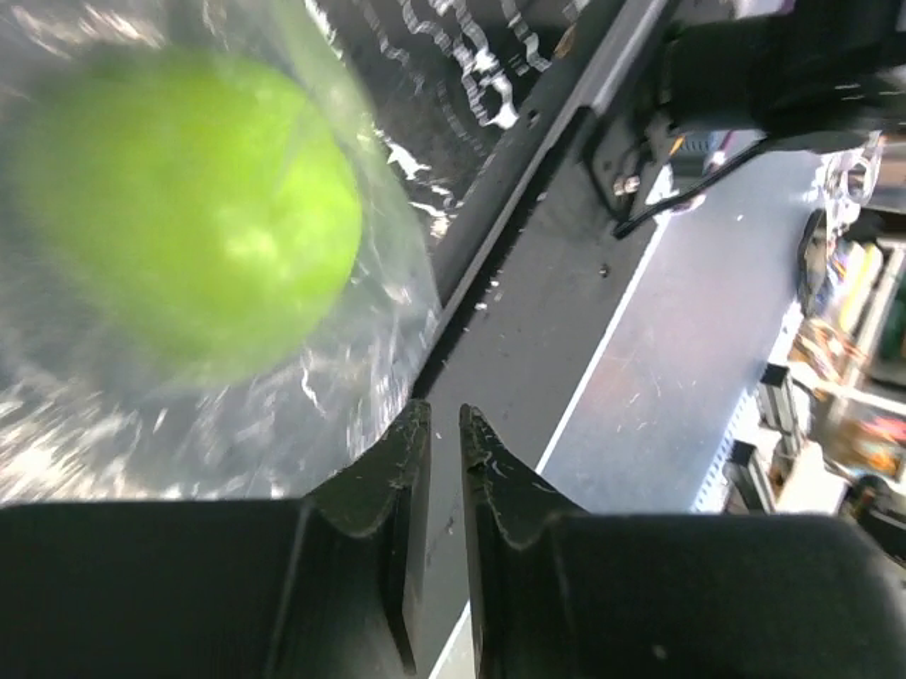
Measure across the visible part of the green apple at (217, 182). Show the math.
Real size ≈ 10.0 cm
Opposite edges: (82, 292), (313, 105)
Apparent size = √((313 - 82)² + (292 - 105)²) = 297 px
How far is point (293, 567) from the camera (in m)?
0.036
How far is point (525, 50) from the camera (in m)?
0.272
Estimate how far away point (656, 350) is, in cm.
45.0
